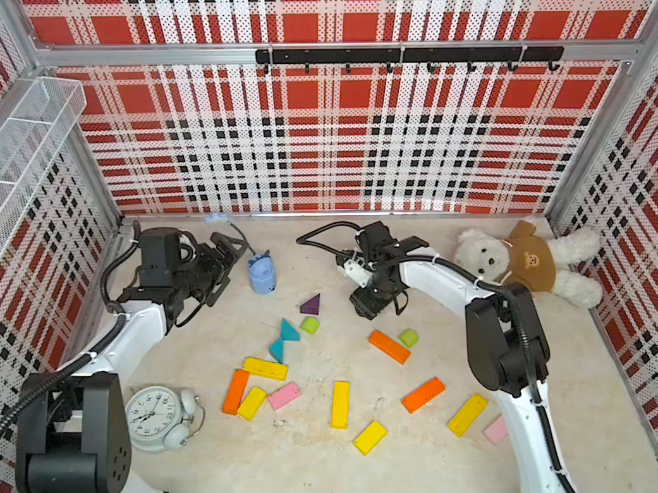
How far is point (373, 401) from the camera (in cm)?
91.4
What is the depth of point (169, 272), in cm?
70.5
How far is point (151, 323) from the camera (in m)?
0.609
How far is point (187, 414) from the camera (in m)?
0.870
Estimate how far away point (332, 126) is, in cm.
108.1
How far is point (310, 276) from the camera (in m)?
1.094
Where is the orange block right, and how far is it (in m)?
(416, 399), 0.908 m
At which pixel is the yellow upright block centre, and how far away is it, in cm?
(341, 419), 88.1 cm
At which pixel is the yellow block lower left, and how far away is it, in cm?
(255, 398), 90.9 cm
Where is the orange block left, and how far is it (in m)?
(239, 382), 0.935 m
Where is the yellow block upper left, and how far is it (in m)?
(274, 371), 0.942 m
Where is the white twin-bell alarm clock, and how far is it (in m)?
(160, 420), 0.847 m
